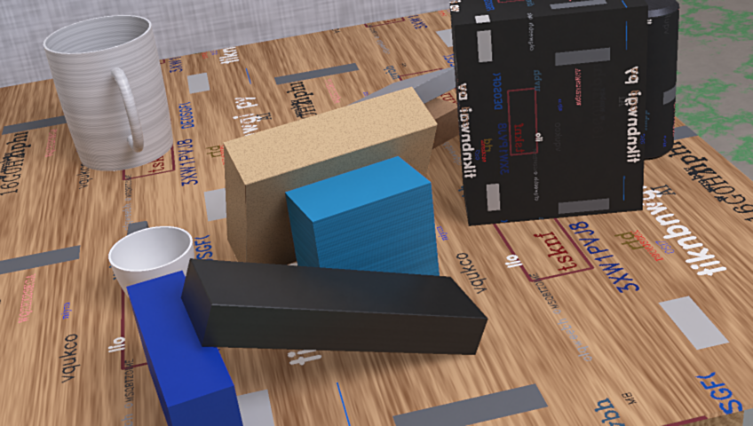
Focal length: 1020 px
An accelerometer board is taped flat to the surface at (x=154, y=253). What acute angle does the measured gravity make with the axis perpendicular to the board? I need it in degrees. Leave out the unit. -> 78
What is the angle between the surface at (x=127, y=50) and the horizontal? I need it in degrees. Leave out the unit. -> 90
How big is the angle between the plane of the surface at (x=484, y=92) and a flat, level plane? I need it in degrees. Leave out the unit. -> 90
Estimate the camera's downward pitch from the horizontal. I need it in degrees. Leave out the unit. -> 30
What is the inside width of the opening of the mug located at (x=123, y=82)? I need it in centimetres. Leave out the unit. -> 9.6
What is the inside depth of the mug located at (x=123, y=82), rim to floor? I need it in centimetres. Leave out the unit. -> 11.2
